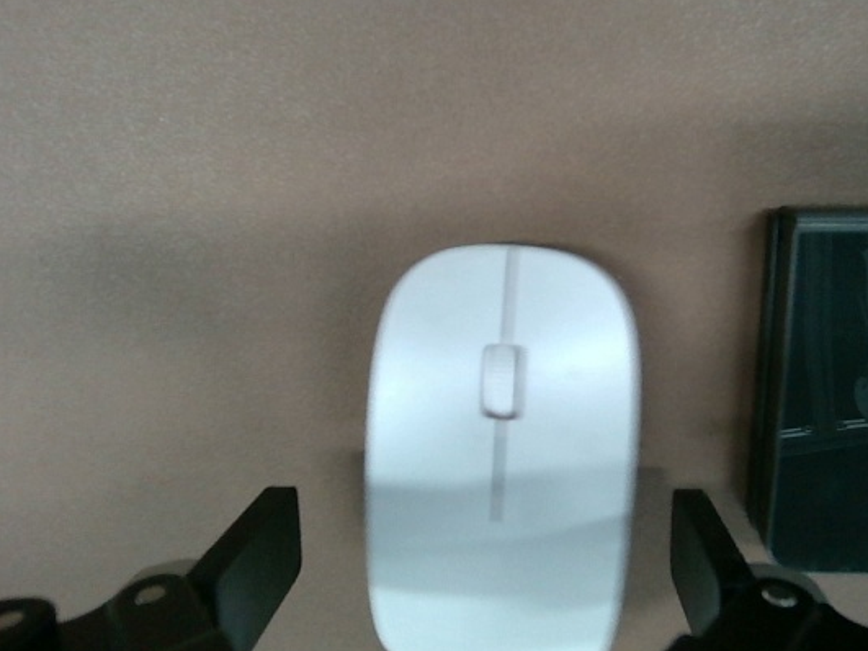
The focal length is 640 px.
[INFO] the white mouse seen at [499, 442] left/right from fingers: 0.2 inches right.
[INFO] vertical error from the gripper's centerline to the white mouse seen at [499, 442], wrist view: 1.4 inches up.
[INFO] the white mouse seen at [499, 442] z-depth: 5.0 inches.
